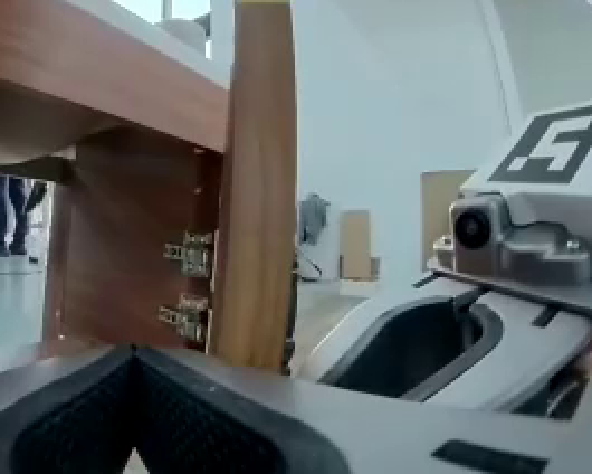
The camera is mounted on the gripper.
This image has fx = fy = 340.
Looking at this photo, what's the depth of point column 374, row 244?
287.2 centimeters
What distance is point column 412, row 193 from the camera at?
275.5 centimeters
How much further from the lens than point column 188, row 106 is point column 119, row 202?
13.4 centimeters
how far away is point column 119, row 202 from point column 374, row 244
259.2 centimeters
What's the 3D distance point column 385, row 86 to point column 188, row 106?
282.4 centimeters
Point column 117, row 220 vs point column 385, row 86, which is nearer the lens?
point column 117, row 220
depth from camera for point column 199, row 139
31.1 centimeters
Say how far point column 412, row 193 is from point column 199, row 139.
264.4 centimeters
